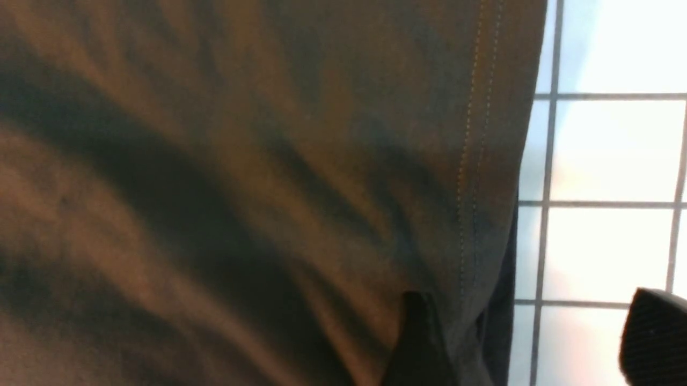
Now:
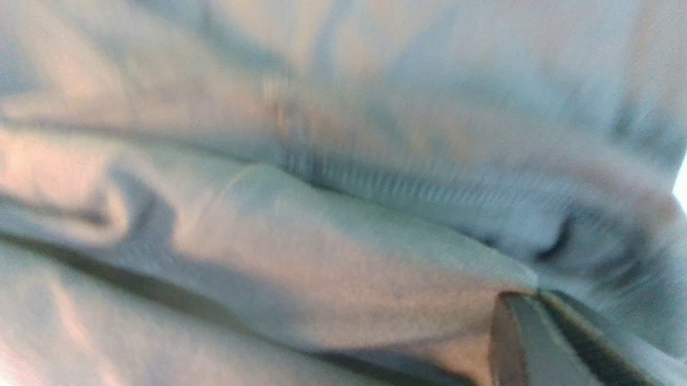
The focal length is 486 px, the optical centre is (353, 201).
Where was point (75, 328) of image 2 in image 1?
out of view
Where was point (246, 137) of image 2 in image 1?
out of view
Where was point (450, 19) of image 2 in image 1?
out of view
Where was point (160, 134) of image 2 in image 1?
out of view
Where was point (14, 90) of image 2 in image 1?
out of view
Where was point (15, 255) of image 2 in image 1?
out of view
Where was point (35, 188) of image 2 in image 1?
out of view
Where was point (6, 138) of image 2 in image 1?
out of view
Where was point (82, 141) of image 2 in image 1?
out of view
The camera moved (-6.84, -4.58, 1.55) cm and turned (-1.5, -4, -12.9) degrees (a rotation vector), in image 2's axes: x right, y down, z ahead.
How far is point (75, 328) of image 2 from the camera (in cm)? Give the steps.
Match in image 1: out of view, so can't triangulate
Estimated depth ≈ 17.4 cm
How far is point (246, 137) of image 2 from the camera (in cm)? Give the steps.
Match in image 1: out of view, so can't triangulate
Estimated depth ≈ 16.0 cm
